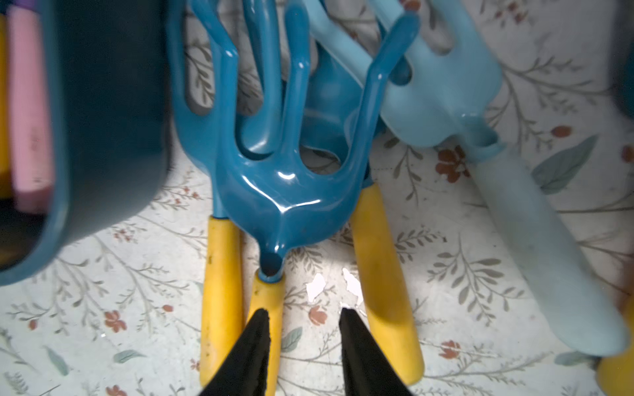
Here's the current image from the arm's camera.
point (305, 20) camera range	8.3 cm
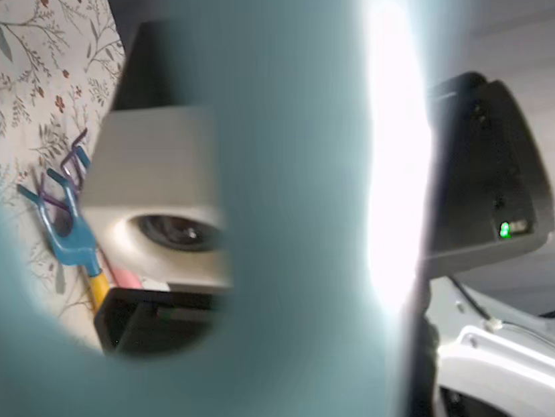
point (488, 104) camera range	20.3 cm
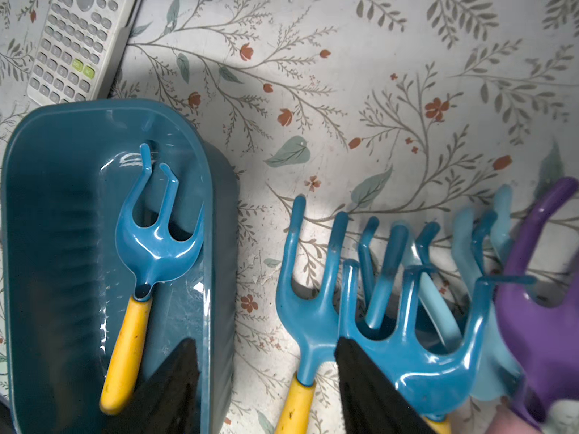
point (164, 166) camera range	19.3 cm
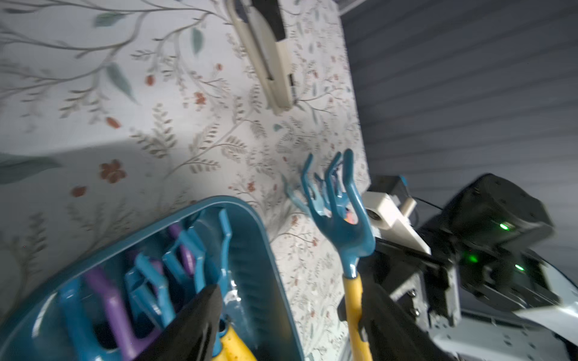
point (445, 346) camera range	41.3 cm
